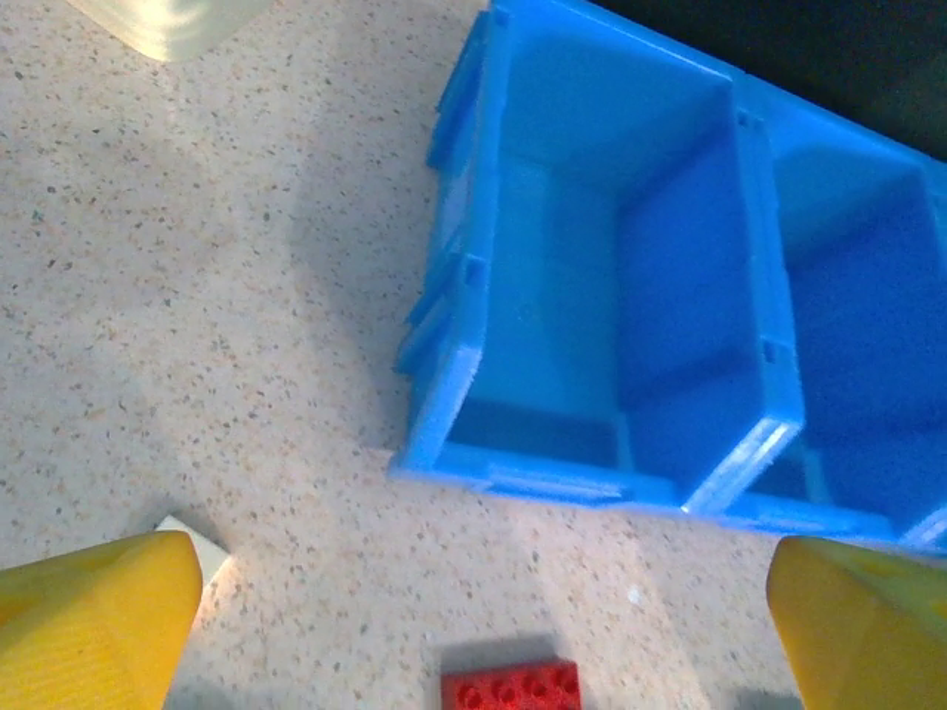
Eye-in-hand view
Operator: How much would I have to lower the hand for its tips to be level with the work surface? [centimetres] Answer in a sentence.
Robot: I'd estimate 19.9 centimeters.
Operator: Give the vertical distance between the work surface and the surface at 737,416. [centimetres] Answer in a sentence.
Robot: Its height is 9.5 centimeters.
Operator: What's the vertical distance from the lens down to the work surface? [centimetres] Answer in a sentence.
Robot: The camera is at 29.1 centimeters.
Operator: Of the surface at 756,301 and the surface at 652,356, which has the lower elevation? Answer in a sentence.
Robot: It's the surface at 652,356.
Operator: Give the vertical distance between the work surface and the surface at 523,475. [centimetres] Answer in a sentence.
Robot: It's 5.1 centimeters up.
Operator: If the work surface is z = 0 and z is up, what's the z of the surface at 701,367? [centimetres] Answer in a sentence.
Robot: Its height is 7.3 centimeters.
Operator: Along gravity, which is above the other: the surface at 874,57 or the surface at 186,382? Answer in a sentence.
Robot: The surface at 874,57 is higher.
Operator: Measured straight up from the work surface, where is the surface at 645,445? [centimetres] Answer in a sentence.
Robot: It's 2.4 centimeters up.
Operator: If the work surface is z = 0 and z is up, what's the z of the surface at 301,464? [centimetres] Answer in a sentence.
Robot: Its height is 0.0 centimeters.
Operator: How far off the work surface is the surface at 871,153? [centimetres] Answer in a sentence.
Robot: It's 10.8 centimeters up.
